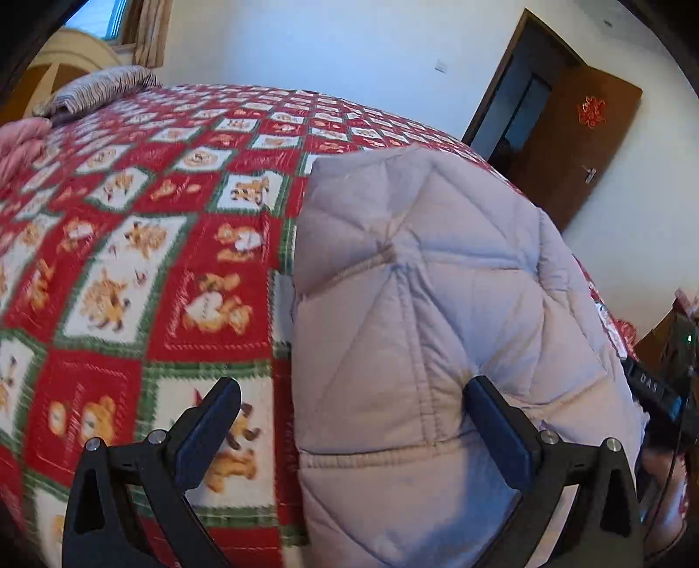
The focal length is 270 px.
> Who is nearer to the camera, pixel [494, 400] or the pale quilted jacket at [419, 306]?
pixel [494, 400]
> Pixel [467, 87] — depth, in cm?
148.4 cm
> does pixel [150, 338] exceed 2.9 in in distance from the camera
yep
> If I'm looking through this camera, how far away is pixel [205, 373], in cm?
13.6 cm
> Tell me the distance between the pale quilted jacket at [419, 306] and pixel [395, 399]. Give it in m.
0.037 m
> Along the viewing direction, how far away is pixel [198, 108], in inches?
18.0 in
